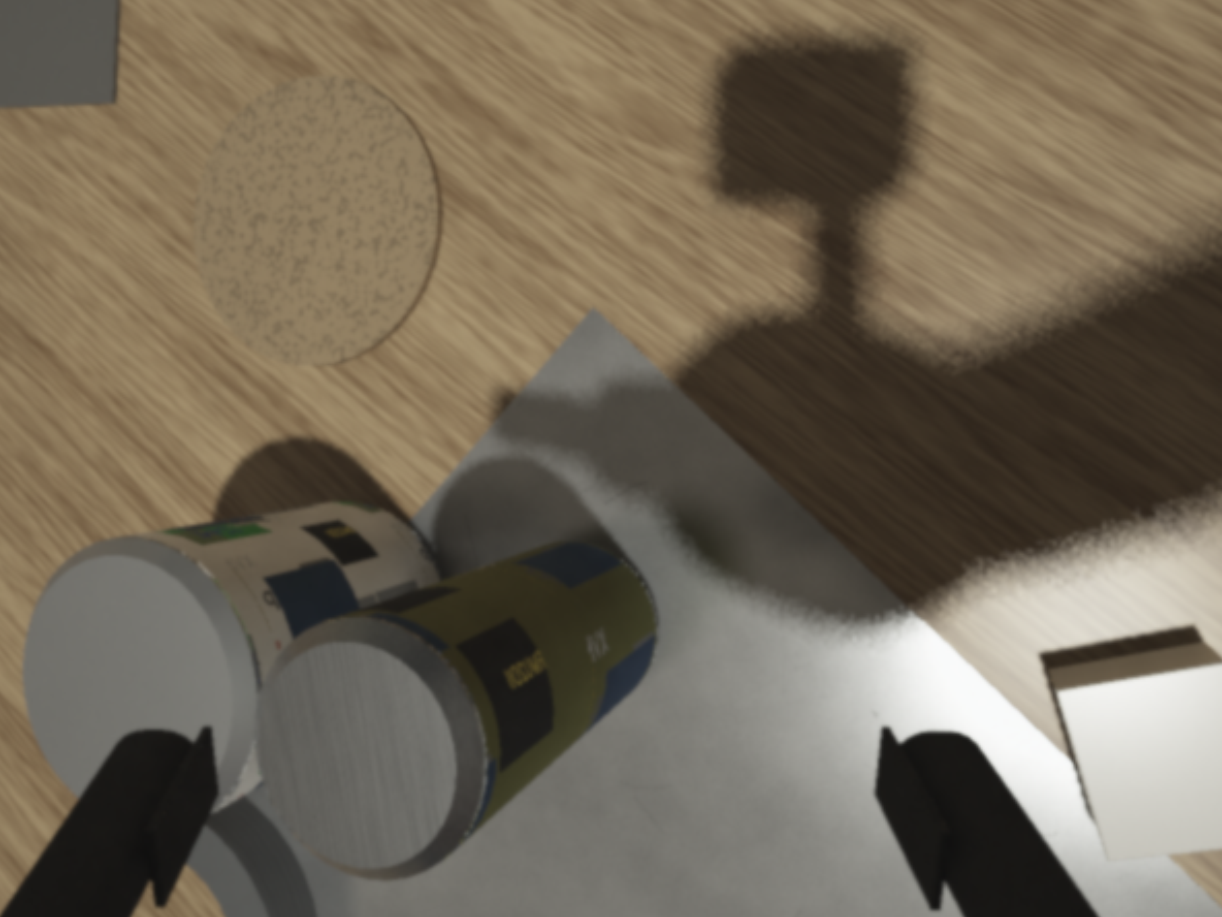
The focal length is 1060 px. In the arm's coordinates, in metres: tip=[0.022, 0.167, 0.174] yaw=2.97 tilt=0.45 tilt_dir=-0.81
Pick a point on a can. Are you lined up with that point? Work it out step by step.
Can: at (446, 703)
Going straight down, the gripper lands at: (781, 553)
Offset right in the picture ≈ -0.043 m
Offset up in the picture ≈ -0.012 m
Picture right, in the arm's axes = (cos(yaw), sin(yaw)) = (cos(2.97), sin(2.97)) = (-0.985, 0.171)
Picture up, in the arm's axes = (-sin(yaw), cos(yaw)) = (-0.171, -0.985)
Move = offset right × picture right + offset up × picture up = -0.043 × (-0.985, 0.171) + (-0.012) × (-0.171, -0.985) = (0.044, 0.004) m
New position = tip + move = (0.022, 0.167) + (0.044, 0.004) = (0.066, 0.171) m
Distance to move = √(0.044² + 0.004²) = 0.044 m
Lined up (within 0.02 m)? 0.044 ≥ 0.02, so no
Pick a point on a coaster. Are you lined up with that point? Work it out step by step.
Coaster: at (318, 222)
Going straight down, the gripper lands at: (781, 553)
Offset right in the picture ≈ -0.154 m
Offset up in the picture ≈ 0.106 m
Picture right, in the arm's axes = (cos(yaw), sin(yaw)) = (cos(2.97), sin(2.97)) = (-0.985, 0.171)
Picture up, in the arm's axes = (-sin(yaw), cos(yaw)) = (-0.171, -0.985)
Move = offset right × picture right + offset up × picture up = -0.154 × (-0.985, 0.171) + 0.106 × (-0.171, -0.985) = (0.134, -0.131) m
New position = tip + move = (0.022, 0.167) + (0.134, -0.131) = (0.156, 0.036) m
Distance to move = √(0.134² + (-0.131)²) = 0.187 m
Lined up (within 0.02 m)? 0.187 ≥ 0.02, so no
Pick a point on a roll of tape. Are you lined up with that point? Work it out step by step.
Roll of tape: at (254, 913)
Going straight down, the gripper lands at: (781, 553)
Offset right in the picture ≈ -0.170 m
Offset up in the picture ≈ -0.126 m
Picture right, in the arm's axes = (cos(yaw), sin(yaw)) = (cos(2.97), sin(2.97)) = (-0.985, 0.171)
Picture up, in the arm's axes = (-sin(yaw), cos(yaw)) = (-0.171, -0.985)
Move = offset right × picture right + offset up × picture up = -0.170 × (-0.985, 0.171) + (-0.126) × (-0.171, -0.985) = (0.189, 0.095) m
New position = tip + move = (0.022, 0.167) + (0.189, 0.095) = (0.211, 0.262) m
Distance to move = √(0.189² + 0.095²) = 0.212 m
Lined up (within 0.02 m)? 0.212 ≥ 0.02, so no
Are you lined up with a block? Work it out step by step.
Block: at (1163, 752)
Going straight down, the gripper lands at: (781, 553)
Offset right in the picture ≈ 0.093 m
Offset up in the picture ≈ -0.041 m
Picture right, in the arm's axes = (cos(yaw), sin(yaw)) = (cos(2.97), sin(2.97)) = (-0.985, 0.171)
Picture up, in the arm's axes = (-sin(yaw), cos(yaw)) = (-0.171, -0.985)
Move = offset right × picture right + offset up × picture up = 0.093 × (-0.985, 0.171) + (-0.041) × (-0.171, -0.985) = (-0.085, 0.056) m
New position = tip + move = (0.022, 0.167) + (-0.085, 0.056) = (-0.063, 0.223) m
Distance to move = √((-0.085)² + 0.056²) = 0.102 m
Lined up (within 0.02 m)? 0.102 ≥ 0.02, so no
